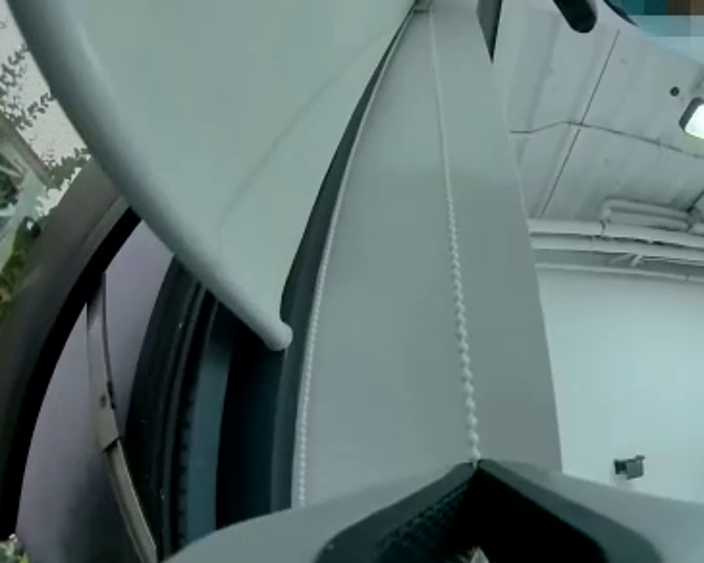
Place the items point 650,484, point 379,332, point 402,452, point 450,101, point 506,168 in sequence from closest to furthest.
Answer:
point 402,452, point 379,332, point 506,168, point 450,101, point 650,484

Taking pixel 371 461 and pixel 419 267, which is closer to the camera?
pixel 371 461

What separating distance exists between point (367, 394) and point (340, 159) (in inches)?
11.33

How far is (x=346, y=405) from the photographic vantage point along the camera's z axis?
0.781 feet

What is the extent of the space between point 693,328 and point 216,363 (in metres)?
2.741

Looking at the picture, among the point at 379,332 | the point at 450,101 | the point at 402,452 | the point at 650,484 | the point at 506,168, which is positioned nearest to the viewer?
the point at 402,452

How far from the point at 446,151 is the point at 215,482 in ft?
1.398

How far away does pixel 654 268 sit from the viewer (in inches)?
56.24

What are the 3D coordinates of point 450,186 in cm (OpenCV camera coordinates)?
(11.2, -11.9, 33.6)

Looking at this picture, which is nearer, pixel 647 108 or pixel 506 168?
pixel 506 168

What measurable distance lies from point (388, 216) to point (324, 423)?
0.732 feet

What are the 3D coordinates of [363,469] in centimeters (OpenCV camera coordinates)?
(0.1, 14.8, 20.8)

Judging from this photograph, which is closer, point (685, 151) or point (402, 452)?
point (402, 452)

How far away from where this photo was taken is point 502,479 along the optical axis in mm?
71

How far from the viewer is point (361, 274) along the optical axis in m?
0.300

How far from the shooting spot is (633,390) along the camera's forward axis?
1154mm

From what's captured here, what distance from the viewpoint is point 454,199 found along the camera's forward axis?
1.060 feet

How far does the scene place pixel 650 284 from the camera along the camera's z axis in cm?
144.2

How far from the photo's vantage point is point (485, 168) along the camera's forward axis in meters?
0.340

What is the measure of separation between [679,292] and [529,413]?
8.587ft

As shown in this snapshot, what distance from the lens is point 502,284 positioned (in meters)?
0.254

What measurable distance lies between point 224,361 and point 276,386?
4.4cm

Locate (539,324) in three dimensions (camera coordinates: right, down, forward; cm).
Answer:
(16.7, 3.7, 22.4)
